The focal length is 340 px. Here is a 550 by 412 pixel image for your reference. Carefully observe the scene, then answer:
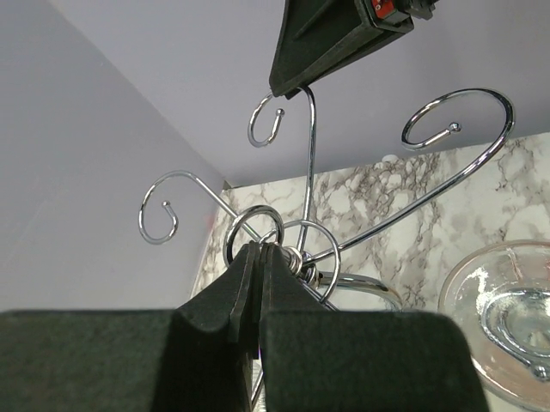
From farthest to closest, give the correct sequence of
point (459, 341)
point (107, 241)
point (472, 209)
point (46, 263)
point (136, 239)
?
point (136, 239)
point (107, 241)
point (472, 209)
point (46, 263)
point (459, 341)

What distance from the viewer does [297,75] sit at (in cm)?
20.4

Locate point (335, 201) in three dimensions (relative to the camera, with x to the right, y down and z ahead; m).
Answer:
(0.101, -0.016, 0.593)

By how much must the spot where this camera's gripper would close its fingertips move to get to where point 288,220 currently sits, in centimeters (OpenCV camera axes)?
(2.6, -0.1, 47.3)

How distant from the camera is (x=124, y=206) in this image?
1.781 ft

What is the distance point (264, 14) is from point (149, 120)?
288 mm

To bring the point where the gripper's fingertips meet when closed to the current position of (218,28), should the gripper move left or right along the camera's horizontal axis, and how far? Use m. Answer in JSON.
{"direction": "left", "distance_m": 0.077}

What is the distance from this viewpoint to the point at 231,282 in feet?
0.318

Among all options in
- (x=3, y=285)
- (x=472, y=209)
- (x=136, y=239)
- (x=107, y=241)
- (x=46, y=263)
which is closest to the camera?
(x=3, y=285)

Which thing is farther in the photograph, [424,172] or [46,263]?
[424,172]

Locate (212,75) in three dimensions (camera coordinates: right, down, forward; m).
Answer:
(-0.105, -0.218, 0.540)

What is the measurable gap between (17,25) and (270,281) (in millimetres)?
540

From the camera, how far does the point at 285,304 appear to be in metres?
0.081

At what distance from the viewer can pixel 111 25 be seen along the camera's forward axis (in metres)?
0.492

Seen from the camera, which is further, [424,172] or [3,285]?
[424,172]

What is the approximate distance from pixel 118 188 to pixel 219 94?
0.747 ft

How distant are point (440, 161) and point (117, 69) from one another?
55.2 centimetres

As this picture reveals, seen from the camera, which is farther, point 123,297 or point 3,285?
point 123,297

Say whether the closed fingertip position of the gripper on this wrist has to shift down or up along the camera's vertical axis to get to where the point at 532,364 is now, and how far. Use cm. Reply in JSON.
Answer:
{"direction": "down", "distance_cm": 13.4}

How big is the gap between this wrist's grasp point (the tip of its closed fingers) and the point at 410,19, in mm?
147

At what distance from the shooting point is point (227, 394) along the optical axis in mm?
63

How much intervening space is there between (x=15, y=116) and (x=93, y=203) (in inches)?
5.71

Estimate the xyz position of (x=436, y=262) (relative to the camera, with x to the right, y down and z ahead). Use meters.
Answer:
(0.217, 0.071, 0.457)

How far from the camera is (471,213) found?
0.470 m

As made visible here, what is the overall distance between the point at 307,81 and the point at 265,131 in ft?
1.398

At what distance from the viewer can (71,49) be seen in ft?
1.615

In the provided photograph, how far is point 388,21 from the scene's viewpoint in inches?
6.37
